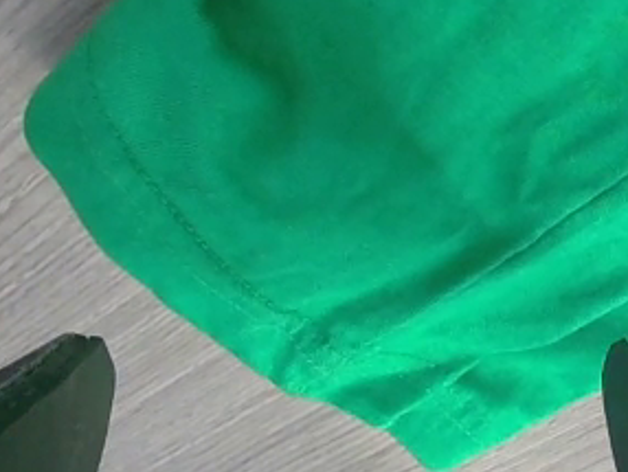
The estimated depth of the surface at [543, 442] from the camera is 10.4 inches.
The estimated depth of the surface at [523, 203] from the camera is 6.2 inches.
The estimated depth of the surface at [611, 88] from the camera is 5.7 inches.
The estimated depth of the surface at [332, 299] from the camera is 6.8 inches.
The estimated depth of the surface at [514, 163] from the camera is 6.0 inches.
